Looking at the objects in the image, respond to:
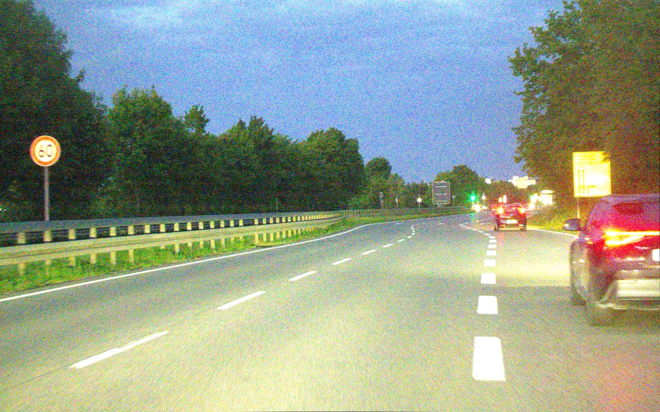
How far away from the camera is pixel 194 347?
1205 cm

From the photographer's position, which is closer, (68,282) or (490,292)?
(490,292)

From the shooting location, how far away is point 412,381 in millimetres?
9847

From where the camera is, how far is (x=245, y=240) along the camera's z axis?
37958 mm

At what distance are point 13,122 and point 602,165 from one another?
1261 inches

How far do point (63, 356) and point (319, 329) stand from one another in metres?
3.44

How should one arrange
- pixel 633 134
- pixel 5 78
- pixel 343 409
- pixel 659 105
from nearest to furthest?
pixel 343 409 < pixel 659 105 < pixel 5 78 < pixel 633 134

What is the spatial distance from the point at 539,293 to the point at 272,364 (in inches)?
372

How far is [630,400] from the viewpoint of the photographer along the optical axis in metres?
8.97

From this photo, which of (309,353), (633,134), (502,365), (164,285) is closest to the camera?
(502,365)

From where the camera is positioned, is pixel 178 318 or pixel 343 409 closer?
pixel 343 409

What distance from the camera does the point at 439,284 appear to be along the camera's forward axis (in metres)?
21.2

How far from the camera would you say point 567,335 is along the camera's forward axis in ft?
43.5

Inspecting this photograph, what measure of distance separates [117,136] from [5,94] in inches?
655

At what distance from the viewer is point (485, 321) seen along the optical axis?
14.9 metres

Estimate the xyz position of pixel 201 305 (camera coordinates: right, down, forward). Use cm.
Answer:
(-182, 149, 1704)

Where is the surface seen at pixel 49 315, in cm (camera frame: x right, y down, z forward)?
(-369, 149, 1561)

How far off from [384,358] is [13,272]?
12.4 metres

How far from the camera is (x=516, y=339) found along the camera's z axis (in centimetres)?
1295

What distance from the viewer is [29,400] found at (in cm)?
894

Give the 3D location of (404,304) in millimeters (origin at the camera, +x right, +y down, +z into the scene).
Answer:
(1118, 1490, 17242)

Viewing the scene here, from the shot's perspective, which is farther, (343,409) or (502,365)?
(502,365)

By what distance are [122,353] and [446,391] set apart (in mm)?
3757
